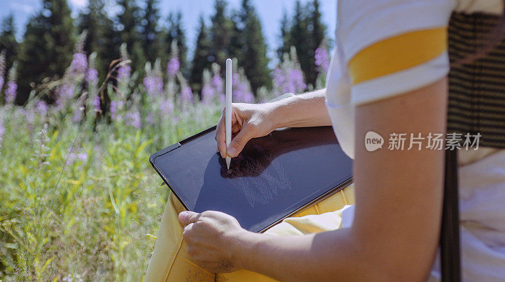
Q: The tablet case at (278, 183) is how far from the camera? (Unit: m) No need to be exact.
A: roughly 0.73 m
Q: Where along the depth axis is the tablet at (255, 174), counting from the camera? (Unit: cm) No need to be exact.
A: roughly 75 cm
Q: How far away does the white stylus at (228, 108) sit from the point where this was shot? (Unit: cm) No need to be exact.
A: roughly 75 cm
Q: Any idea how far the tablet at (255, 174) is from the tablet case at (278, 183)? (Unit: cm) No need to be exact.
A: roughly 4 cm
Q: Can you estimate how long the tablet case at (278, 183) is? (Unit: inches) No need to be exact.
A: roughly 11 in
